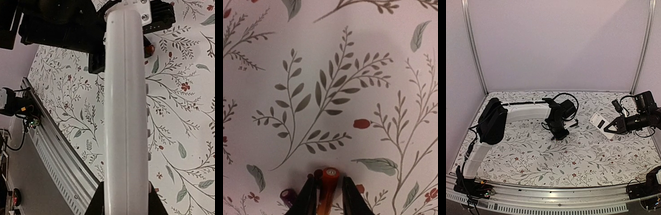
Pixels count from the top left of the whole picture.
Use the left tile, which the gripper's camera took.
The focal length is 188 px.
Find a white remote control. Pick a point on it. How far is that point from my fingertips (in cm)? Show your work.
Where the fingertips would meet: pixel (125, 189), depth ≈ 9.3 cm
White remote control: pixel (123, 100), depth ≈ 6.9 cm
Ahead = object depth - fingertip depth = 6.9 - 9.3 = -2.4 cm
Right of the fingertips ≈ -0.1 cm
Down from the fingertips ≈ -5.0 cm
Straight-line distance = √(ahead² + right² + down²) = √((-2.4)² + (-0.1)² + (-5.0)²) = 5.5 cm
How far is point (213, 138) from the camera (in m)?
0.227
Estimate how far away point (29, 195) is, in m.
0.564
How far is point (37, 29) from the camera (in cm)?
19.7
